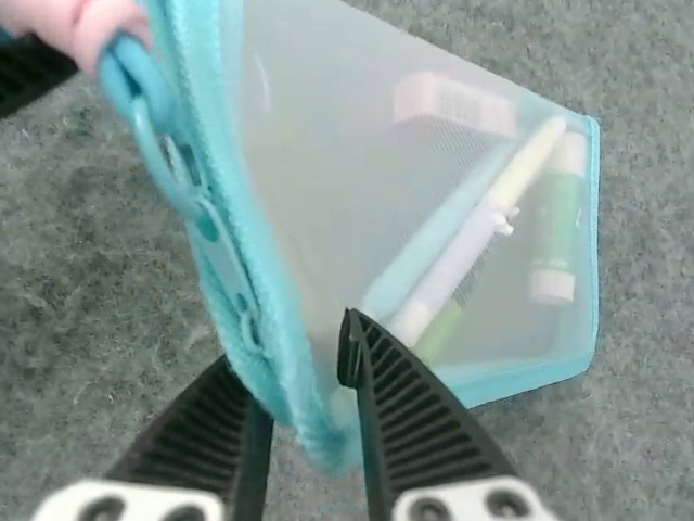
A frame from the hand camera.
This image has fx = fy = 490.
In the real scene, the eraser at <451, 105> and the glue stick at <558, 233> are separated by 8.1 cm, point to point.
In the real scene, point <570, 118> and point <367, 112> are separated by 11.0 cm, point to point.
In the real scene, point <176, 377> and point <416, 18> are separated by 19.3 cm, point to point.
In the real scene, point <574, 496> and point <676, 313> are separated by 10.8 cm, point to point.
